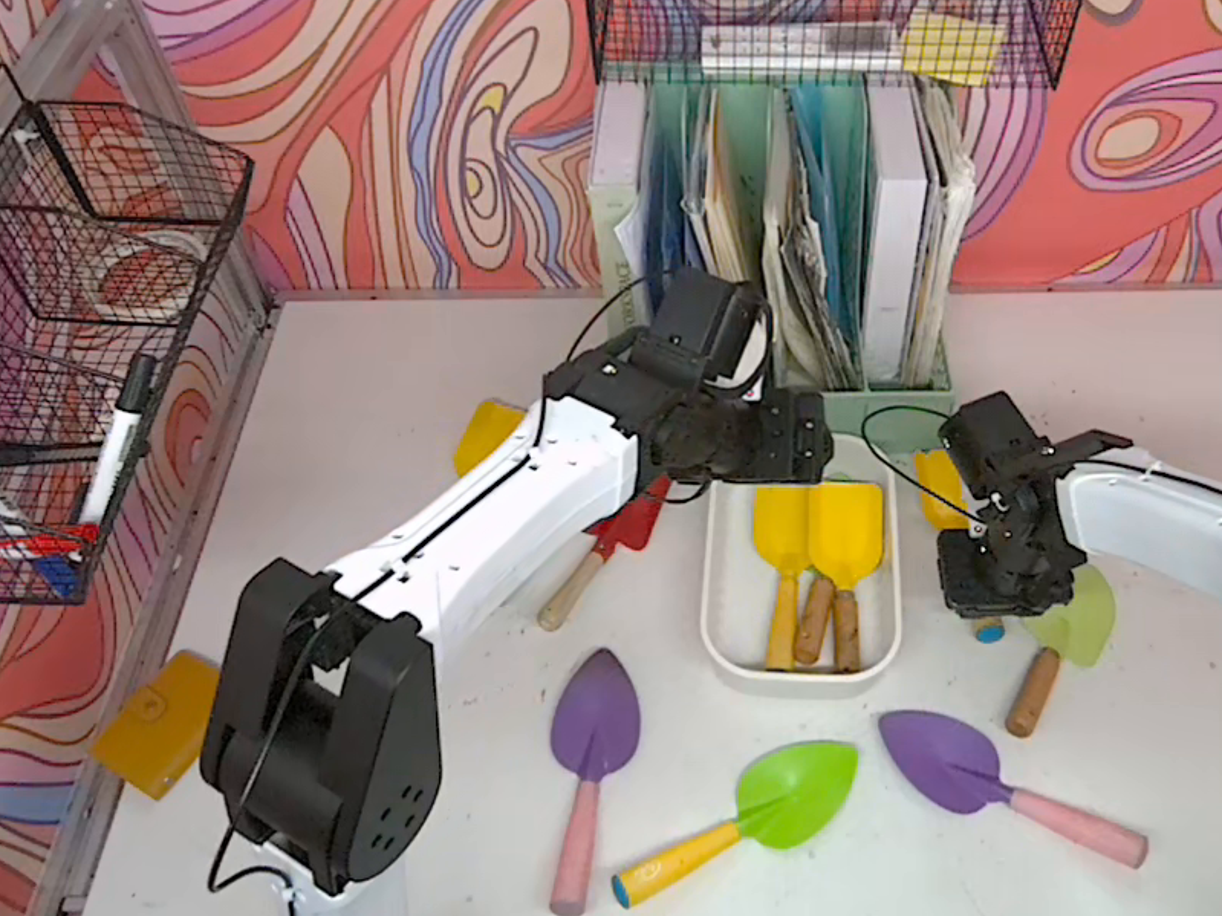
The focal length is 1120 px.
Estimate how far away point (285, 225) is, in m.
1.196
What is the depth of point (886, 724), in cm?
91.1
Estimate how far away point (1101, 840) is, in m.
0.837
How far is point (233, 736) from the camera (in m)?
0.505
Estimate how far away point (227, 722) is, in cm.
50.1
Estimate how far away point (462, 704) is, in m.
0.929
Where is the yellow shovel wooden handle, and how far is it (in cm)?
(848, 621), 95.8 cm
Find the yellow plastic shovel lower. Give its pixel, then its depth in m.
(941, 499), 0.827 m
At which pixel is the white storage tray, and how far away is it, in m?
(734, 581), 1.001 m
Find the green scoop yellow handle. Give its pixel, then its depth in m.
(789, 792), 0.881 m
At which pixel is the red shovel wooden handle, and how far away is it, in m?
(635, 528), 1.031 m
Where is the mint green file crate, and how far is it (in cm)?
(825, 191), 98.1 cm
